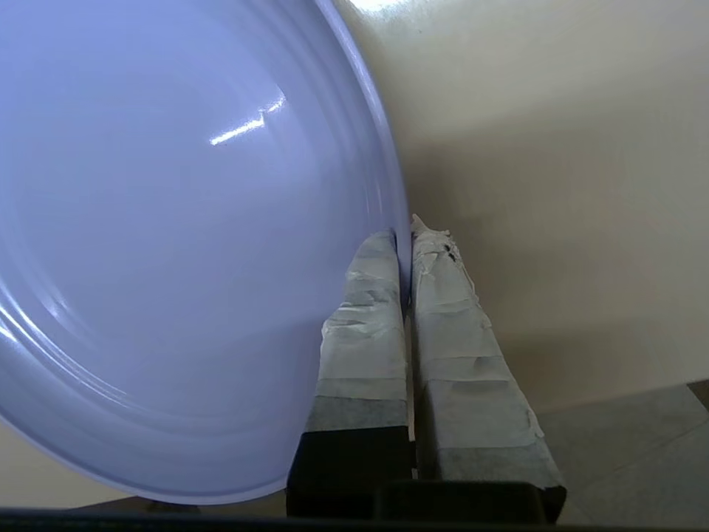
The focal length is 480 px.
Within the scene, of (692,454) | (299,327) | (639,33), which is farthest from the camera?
(692,454)

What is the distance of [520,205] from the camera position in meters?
0.155

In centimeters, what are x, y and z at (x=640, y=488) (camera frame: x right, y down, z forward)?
(76.5, 59.6, 126.2)

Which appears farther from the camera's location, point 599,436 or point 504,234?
point 599,436

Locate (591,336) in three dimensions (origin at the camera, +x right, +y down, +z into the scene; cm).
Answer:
(8.3, 2.5, 16.7)

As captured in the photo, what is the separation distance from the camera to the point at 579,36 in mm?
137

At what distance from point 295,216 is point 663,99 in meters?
0.116

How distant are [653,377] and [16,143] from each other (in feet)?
0.791

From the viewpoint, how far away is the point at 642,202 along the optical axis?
149 mm

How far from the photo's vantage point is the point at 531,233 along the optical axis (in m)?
0.158

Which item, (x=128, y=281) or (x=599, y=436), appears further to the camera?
(x=599, y=436)

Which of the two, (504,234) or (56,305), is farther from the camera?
(56,305)

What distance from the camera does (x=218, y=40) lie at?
0.474ft

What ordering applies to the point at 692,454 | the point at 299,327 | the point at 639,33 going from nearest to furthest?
the point at 639,33
the point at 299,327
the point at 692,454

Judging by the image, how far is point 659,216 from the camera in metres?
0.150

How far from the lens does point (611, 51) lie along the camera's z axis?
137 mm

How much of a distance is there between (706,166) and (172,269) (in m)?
0.181

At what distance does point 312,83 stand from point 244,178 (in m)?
0.039

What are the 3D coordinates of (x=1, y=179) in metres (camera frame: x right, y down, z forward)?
(-0.129, -0.032, 0.178)

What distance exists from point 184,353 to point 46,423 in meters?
0.062

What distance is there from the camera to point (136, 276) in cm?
18.4

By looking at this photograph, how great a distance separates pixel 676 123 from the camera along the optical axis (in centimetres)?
14.0

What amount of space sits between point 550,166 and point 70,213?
17.0cm
